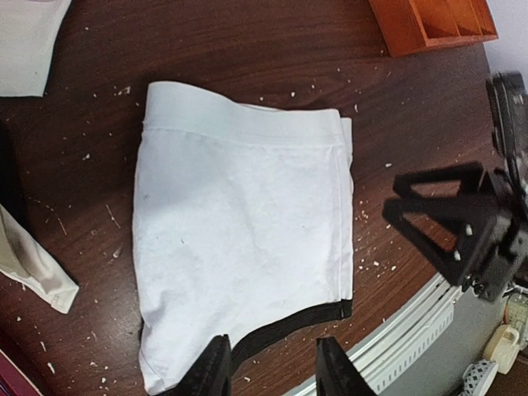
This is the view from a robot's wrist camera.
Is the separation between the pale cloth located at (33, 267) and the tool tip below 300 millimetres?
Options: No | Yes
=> Yes
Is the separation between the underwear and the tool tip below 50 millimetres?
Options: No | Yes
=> No
